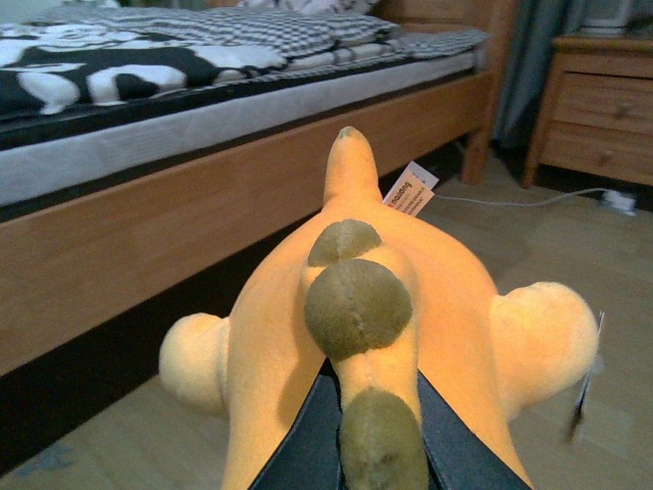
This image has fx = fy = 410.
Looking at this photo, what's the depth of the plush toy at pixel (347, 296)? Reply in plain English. As far as I can tell, the plush toy at pixel (347, 296) is 2.6 in from the camera.
